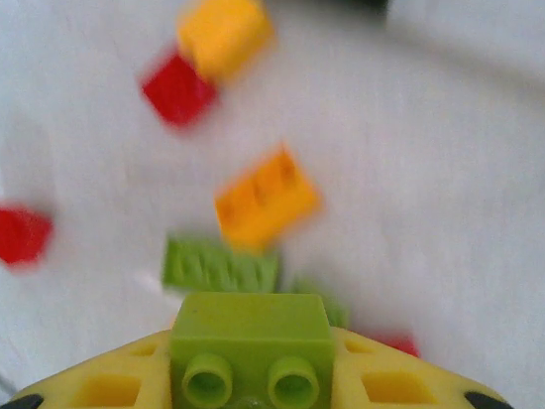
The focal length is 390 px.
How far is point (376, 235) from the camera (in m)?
0.198
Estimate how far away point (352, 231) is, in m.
0.202
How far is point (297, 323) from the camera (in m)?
0.074
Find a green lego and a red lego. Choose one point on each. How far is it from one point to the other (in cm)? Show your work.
Green lego: pixel (252, 356), depth ~ 6.9 cm
Red lego: pixel (16, 237), depth ~ 23.5 cm
Offset in the image plane ~ 14.0 cm
Depth offset = 23.5 - 6.9 = 16.6 cm
Distance = sqrt(offset in the image plane**2 + depth offset**2) = sqrt(14.0**2 + 16.6**2) = 21.7 cm
